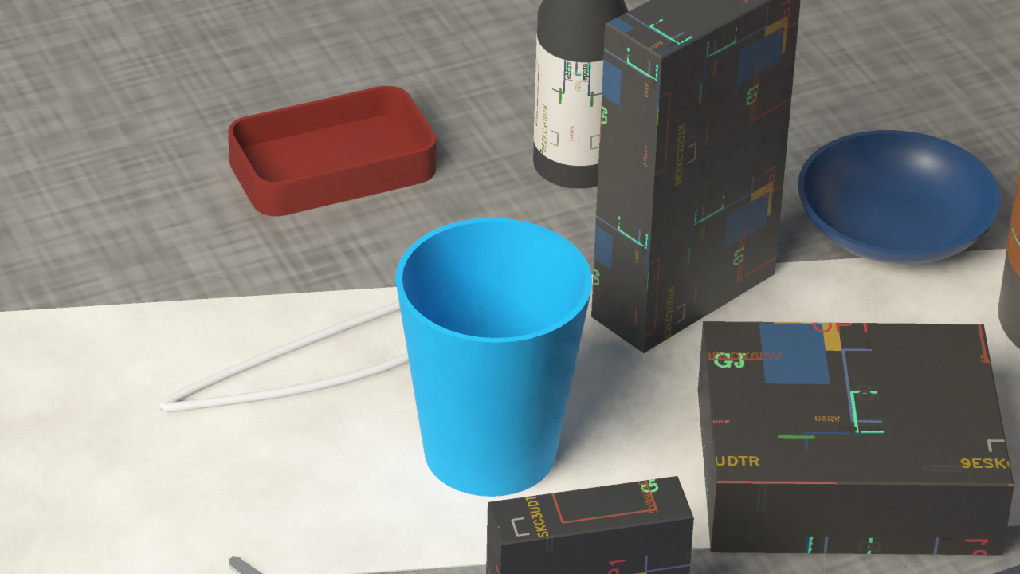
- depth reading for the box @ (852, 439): 4.9 feet
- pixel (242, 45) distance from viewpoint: 5.9 feet
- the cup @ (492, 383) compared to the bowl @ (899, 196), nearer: the cup
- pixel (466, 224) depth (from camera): 4.9 feet
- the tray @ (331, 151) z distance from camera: 5.6 feet
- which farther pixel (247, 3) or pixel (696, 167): pixel (247, 3)
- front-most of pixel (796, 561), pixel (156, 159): pixel (796, 561)
